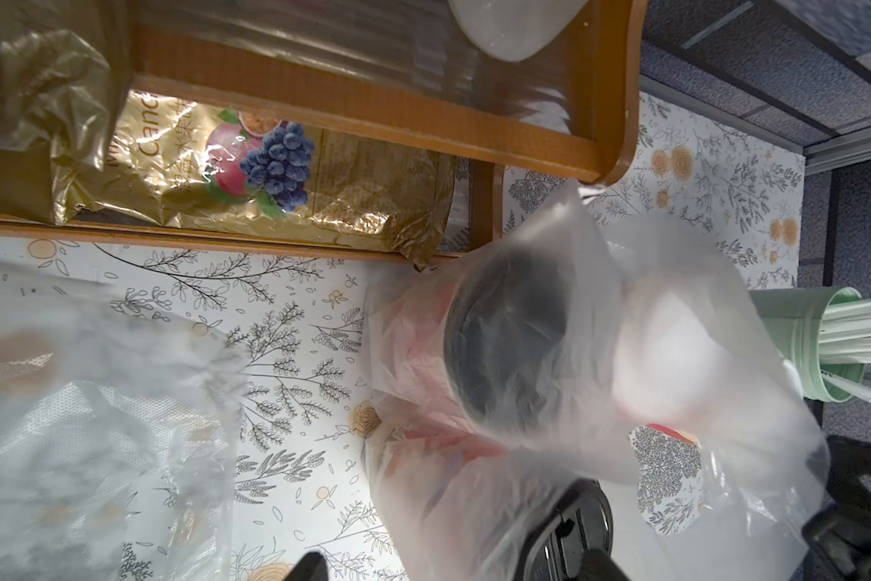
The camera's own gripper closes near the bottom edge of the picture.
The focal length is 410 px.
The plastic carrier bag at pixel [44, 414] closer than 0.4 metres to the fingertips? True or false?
true
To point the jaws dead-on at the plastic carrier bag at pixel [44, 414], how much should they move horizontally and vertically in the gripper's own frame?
0.247 metres to the left, then 0.067 metres down
